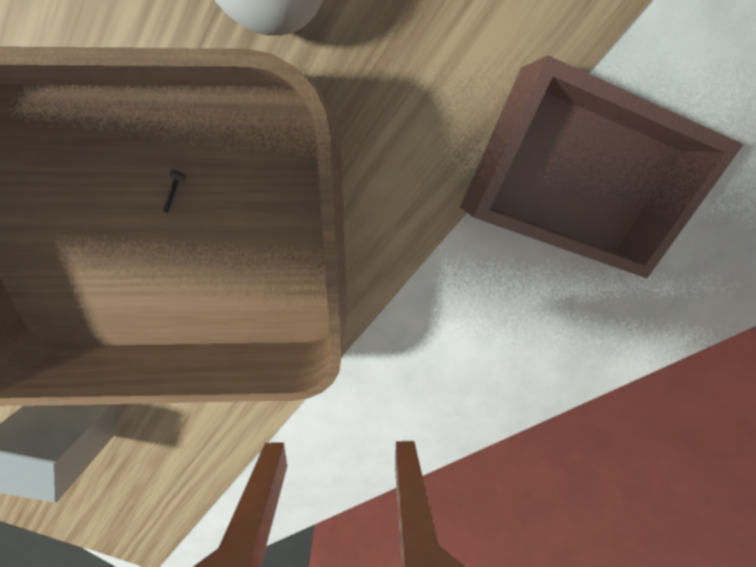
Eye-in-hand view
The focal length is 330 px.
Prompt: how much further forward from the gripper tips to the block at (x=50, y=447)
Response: 7.7 centimetres

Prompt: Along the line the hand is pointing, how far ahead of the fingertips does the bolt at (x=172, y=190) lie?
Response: 11.0 centimetres

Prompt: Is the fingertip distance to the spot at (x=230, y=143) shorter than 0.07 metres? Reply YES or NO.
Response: NO

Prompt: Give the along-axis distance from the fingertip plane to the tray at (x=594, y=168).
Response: 11.7 centimetres

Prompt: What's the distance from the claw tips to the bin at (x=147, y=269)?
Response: 17.2 centimetres

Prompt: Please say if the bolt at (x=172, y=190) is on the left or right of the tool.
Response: left

